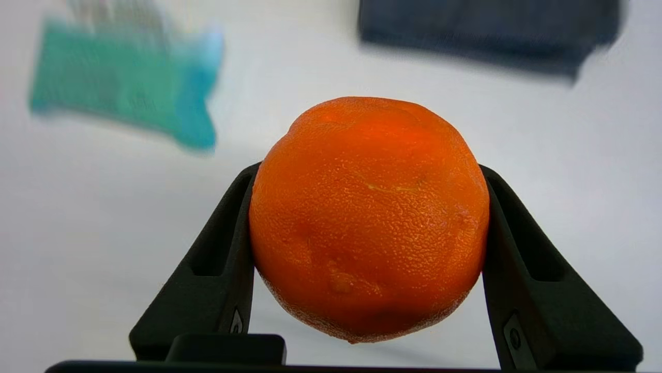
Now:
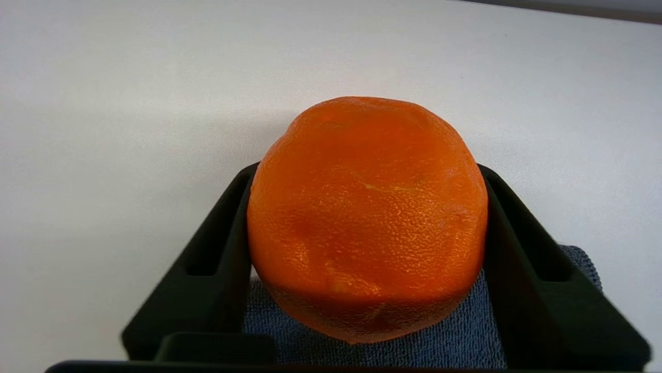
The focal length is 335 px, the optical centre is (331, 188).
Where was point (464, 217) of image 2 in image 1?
on the gripper
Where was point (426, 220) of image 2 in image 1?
moved
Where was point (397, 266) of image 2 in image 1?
moved
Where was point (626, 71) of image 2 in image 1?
out of view
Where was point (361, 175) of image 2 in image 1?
moved
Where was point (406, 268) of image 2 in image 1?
moved
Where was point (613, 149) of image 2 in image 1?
out of view
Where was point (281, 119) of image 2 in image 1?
out of view
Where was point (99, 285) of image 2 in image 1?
out of view
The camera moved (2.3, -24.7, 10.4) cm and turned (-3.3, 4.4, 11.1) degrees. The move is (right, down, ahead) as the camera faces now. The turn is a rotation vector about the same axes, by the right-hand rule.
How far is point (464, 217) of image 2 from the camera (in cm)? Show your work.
Match in image 1: it moves with the camera, so can't triangulate
Depth by eye ≈ 8.3 cm
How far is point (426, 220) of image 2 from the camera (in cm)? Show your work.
Match in image 1: it moved, so can't triangulate
Depth by eye ≈ 7.7 cm
